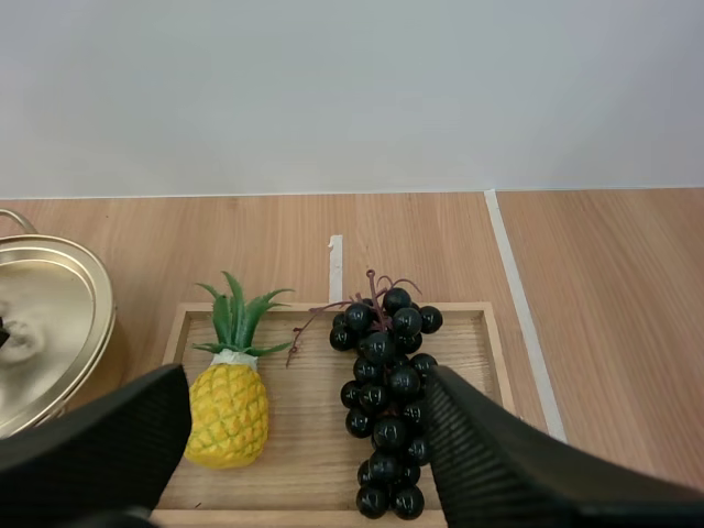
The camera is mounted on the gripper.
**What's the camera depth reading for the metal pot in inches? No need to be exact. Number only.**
12

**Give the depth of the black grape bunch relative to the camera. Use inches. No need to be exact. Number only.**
11

